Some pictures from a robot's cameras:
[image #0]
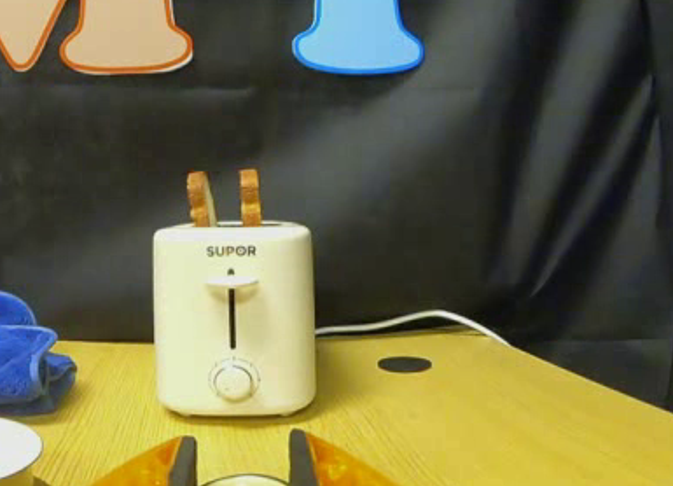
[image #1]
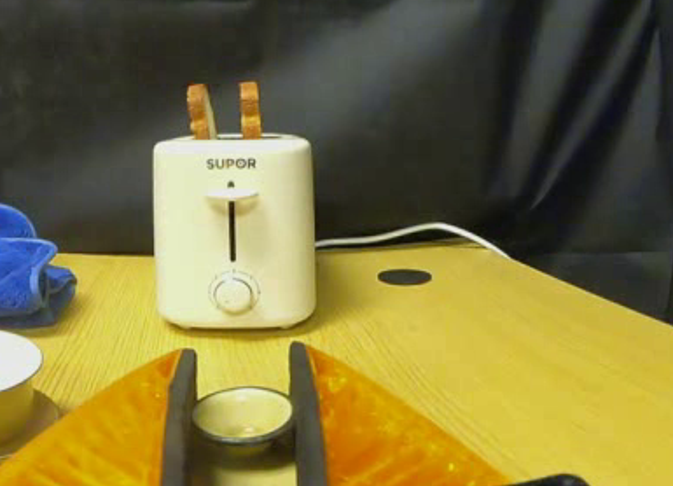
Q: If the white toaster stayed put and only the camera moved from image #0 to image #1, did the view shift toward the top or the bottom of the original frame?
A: The bottom
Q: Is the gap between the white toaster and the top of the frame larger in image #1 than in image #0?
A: No
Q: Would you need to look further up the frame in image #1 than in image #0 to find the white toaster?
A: Yes
